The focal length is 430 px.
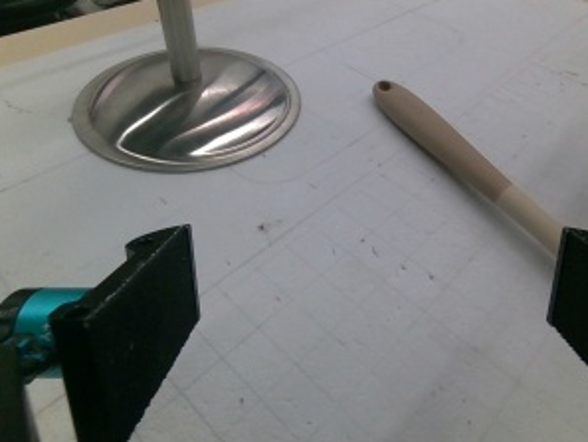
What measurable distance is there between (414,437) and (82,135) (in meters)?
0.246

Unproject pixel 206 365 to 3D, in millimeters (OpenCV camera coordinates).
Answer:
(-35, 58, 175)

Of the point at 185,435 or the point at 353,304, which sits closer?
the point at 185,435

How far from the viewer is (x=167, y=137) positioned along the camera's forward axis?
266 mm

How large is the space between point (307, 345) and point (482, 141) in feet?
0.618

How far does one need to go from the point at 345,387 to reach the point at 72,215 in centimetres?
16.3

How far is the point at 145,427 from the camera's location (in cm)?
16.0

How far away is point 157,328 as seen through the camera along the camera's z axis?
8.3 centimetres

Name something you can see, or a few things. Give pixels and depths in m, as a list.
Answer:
- beige handle [464,167]: 0.244 m

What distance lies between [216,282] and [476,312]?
121 mm

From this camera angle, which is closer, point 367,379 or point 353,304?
point 367,379

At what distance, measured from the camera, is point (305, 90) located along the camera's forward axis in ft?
1.039

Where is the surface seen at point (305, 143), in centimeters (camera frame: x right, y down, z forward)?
(0.8, -4.9, 27.4)

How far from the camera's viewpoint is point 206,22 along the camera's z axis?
1.268ft

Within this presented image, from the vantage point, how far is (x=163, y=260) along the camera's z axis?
0.087 m

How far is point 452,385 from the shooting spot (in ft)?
0.555

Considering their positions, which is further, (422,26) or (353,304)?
(422,26)

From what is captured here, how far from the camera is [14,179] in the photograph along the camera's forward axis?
0.248 metres
